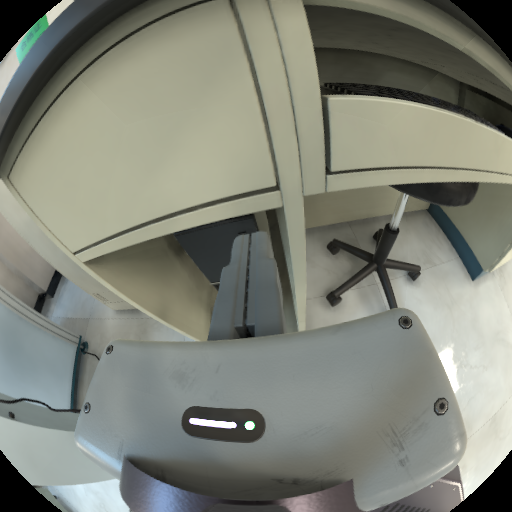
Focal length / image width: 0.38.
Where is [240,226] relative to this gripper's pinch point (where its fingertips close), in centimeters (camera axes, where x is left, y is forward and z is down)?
(2.6, 18.9, -3.5)

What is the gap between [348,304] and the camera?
64.6 centimetres

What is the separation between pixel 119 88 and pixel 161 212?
4.33 inches

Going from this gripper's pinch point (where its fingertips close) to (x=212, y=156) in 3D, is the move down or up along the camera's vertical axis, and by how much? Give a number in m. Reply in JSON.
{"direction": "up", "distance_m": 0.052}

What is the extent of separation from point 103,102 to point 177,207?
0.108m

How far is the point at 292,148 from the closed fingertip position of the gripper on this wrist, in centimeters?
6.9

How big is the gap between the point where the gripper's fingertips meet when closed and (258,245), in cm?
3.9

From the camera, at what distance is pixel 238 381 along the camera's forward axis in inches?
1.49

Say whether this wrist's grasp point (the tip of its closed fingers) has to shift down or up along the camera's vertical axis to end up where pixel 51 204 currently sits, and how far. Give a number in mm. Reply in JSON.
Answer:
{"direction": "up", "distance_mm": 38}

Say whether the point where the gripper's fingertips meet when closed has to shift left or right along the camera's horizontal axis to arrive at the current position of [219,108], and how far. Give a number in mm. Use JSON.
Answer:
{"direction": "left", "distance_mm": 21}

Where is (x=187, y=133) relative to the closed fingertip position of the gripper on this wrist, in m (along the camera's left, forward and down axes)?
(0.044, -0.042, -0.064)

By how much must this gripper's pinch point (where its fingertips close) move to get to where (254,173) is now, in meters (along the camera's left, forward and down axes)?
(0.000, -0.012, -0.044)

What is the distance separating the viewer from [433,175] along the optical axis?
12.5cm

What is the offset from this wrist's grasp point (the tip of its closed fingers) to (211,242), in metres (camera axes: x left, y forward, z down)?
(0.084, 0.216, -0.009)

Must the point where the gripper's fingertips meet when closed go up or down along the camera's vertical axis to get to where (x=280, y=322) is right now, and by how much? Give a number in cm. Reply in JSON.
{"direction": "down", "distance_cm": 4.0}

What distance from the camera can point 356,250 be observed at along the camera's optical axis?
2.173 ft

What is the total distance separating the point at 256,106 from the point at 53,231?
0.875 feet

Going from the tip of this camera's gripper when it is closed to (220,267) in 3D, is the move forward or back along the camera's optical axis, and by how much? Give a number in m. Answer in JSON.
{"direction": "forward", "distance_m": 0.283}

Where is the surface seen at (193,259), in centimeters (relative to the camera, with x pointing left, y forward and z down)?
(13.4, 39.9, 0.7)

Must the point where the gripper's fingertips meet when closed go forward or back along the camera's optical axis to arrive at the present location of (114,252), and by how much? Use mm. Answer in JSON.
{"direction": "forward", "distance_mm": 123}
